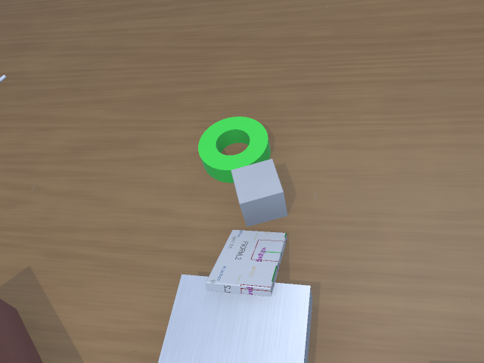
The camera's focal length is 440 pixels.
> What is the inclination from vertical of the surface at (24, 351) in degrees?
0 deg
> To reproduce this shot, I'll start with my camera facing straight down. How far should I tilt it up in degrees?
38 deg
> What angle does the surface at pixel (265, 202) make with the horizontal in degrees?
90 deg
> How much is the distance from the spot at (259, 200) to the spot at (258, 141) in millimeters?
76 millimeters
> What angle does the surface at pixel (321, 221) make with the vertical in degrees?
90 deg
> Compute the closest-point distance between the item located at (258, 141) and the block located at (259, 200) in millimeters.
13 millimeters
